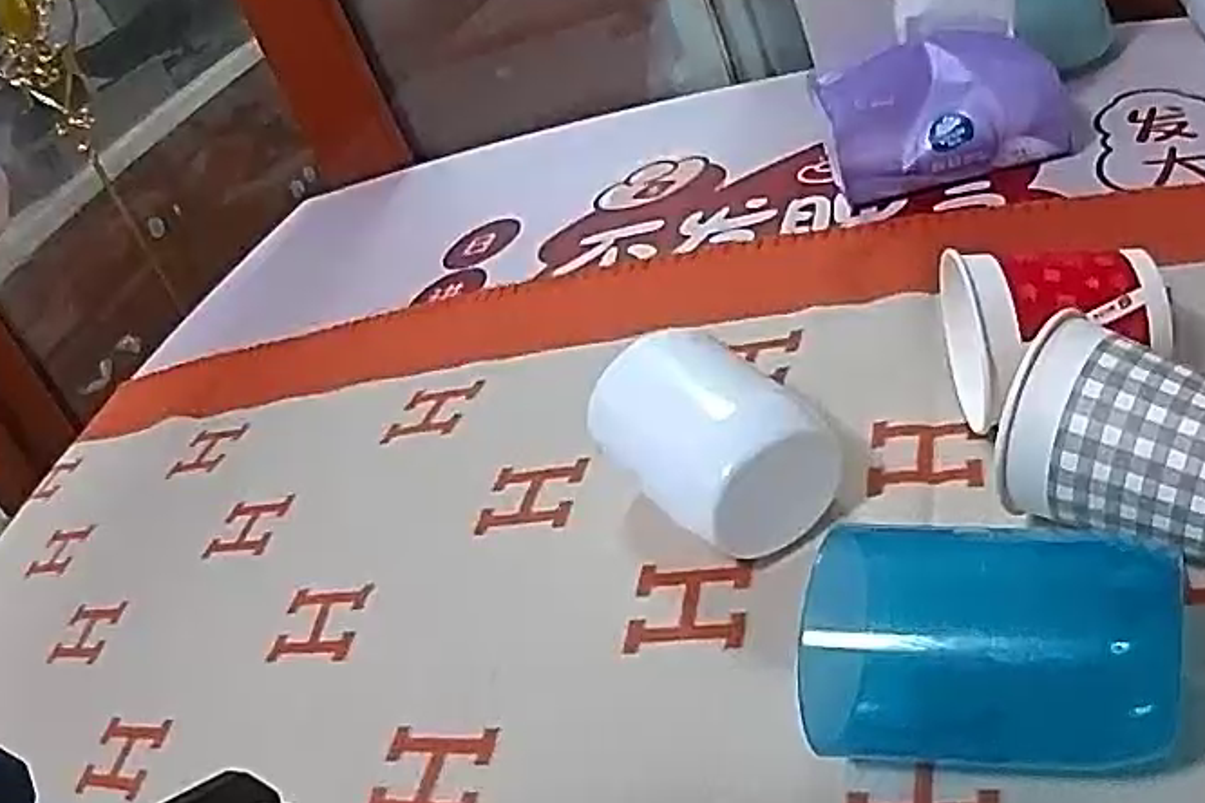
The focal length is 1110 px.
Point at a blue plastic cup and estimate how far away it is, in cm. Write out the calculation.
Pixel: (948, 646)
Endpoints: (801, 639), (1182, 657)
Size in the image = √((1182 − 801)² + (657 − 639)²) = 381 px
True size ≈ 10.4 cm
Distance from the camera = focal length × true size / size in the image = 1110 × 10.4 / 381 = 30.3 cm
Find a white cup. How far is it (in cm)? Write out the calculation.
Pixel: (717, 442)
Endpoints: (668, 513), (760, 375)
Size in the image = √((760 − 668)² + (513 − 375)²) = 166 px
True size ≈ 6.2 cm
Distance from the camera = focal length × true size / size in the image = 1110 × 6.2 / 166 = 41.5 cm
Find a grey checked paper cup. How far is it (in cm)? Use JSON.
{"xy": [1110, 434], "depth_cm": 32.7}
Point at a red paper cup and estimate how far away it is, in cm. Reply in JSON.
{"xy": [999, 295], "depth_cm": 38.8}
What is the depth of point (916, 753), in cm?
31.2
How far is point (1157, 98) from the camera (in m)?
0.61
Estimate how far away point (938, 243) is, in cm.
55.3
